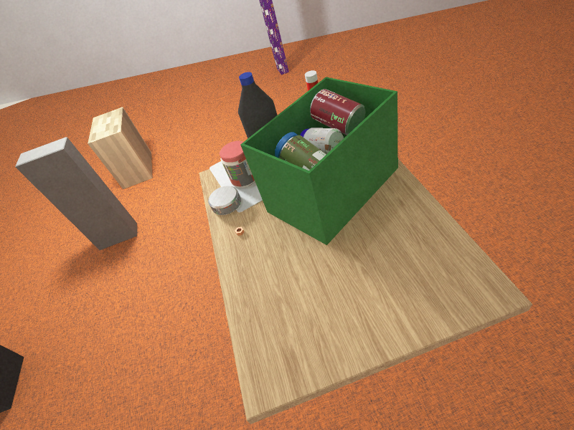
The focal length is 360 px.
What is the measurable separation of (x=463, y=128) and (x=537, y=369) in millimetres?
1555

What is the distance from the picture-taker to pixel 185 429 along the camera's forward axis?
4.929ft

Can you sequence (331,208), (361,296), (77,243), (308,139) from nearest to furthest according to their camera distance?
(361,296), (331,208), (308,139), (77,243)

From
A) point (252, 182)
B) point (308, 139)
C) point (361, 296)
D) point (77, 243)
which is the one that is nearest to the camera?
point (361, 296)

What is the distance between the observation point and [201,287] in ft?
6.509

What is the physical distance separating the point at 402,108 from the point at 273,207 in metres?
2.153

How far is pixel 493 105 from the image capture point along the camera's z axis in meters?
2.458

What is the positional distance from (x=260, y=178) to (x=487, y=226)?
58.48 inches

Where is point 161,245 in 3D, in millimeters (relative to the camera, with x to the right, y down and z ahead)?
(-800, 195, 2283)

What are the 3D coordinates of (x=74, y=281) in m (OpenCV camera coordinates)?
(-1.337, 0.417, 2.247)

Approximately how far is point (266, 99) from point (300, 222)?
29.2 cm

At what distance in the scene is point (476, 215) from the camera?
188.8 centimetres

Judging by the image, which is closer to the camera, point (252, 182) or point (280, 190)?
point (280, 190)

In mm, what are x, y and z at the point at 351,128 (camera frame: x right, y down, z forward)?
(144, -194, 802)

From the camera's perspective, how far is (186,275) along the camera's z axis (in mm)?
2068

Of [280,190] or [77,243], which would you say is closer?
[280,190]

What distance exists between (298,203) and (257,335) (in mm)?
283

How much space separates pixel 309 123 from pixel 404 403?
3.751 feet

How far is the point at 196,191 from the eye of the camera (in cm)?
257.3

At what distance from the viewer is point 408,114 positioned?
261.3 centimetres

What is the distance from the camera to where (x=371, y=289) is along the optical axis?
2.355 feet

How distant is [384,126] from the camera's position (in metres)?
0.795

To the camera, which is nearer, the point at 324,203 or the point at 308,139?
the point at 324,203
